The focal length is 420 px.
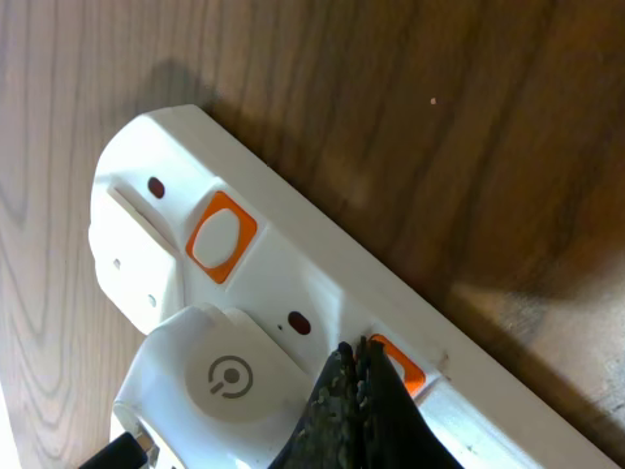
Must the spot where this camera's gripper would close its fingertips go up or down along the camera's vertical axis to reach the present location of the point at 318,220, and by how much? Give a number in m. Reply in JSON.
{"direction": "up", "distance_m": 0.038}

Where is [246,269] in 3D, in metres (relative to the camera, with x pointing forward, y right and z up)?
(0.111, -0.017, -0.009)

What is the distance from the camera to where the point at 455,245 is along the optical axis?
9.8 cm

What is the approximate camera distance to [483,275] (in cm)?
9.6

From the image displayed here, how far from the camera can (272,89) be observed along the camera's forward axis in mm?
114

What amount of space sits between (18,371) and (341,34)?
0.52 m

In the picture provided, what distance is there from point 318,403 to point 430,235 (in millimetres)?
48

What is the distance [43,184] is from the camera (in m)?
0.23

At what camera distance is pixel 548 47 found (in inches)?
2.81

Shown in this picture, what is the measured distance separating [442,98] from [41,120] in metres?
0.20

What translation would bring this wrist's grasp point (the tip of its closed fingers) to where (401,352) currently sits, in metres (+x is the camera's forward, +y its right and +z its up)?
(0.001, 0.013, 0.007)

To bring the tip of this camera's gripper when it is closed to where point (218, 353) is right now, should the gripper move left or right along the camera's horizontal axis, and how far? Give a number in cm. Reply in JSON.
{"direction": "left", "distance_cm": 2.8}

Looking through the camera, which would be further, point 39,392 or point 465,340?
point 39,392

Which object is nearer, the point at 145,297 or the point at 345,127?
the point at 345,127

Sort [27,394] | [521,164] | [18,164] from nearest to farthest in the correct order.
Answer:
[521,164]
[18,164]
[27,394]

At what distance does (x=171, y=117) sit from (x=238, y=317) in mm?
59

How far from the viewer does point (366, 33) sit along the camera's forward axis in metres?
0.09

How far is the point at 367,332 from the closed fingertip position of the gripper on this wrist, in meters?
0.01

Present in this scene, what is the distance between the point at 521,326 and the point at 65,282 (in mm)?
268

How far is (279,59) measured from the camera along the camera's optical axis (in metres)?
0.11

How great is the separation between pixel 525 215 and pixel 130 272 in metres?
0.12

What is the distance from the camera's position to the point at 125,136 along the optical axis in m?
0.12

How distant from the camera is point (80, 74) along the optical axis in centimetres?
17.0

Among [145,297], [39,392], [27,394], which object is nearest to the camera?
[145,297]

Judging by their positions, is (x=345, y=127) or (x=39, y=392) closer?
(x=345, y=127)

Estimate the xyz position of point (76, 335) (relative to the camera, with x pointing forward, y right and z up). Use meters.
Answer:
(0.302, -0.161, -0.069)

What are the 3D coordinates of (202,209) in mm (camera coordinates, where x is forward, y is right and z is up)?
(115, -29, 7)
